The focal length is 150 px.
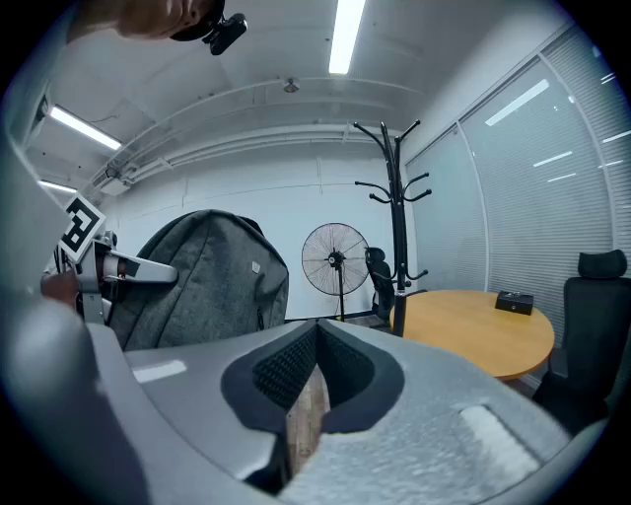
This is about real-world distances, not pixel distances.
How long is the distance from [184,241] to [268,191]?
2.044 meters

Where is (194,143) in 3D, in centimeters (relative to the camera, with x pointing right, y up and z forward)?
(-163.4, 144.8, 140.6)

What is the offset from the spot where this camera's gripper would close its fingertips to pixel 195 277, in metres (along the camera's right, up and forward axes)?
(-0.181, 0.012, 0.087)

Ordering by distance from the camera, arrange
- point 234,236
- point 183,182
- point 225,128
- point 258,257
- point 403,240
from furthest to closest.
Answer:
1. point 183,182
2. point 225,128
3. point 403,240
4. point 258,257
5. point 234,236

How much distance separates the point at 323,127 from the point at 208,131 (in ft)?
5.814

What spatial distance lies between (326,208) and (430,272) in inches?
64.02

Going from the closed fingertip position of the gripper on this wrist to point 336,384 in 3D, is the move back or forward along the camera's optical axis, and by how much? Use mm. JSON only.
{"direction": "back", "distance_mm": 29}

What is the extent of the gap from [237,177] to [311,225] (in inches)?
53.55

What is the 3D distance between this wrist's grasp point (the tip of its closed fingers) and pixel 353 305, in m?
2.098

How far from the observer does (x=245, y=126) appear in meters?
1.664

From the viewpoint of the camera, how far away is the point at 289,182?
2005mm

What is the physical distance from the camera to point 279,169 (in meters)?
1.995

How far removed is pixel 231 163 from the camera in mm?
1948

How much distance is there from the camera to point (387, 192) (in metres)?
0.559

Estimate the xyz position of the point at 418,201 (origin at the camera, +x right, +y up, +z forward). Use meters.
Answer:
(1.367, 0.663, 1.719)

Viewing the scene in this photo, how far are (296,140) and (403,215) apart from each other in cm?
183.5

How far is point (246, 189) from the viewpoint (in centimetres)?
197.8

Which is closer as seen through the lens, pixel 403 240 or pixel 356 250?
pixel 403 240

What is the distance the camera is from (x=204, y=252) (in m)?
0.213

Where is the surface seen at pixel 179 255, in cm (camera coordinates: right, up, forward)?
(-21.0, -0.7, 18.3)

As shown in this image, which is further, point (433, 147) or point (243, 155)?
point (243, 155)

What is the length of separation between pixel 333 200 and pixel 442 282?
5.750ft

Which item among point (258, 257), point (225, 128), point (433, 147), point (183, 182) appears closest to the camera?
point (258, 257)

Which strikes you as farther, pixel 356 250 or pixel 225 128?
pixel 225 128

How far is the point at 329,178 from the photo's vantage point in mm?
2025

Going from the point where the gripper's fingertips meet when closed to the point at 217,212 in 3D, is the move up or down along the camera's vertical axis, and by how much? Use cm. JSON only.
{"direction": "up", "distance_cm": 12.2}

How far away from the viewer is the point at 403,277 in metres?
0.520
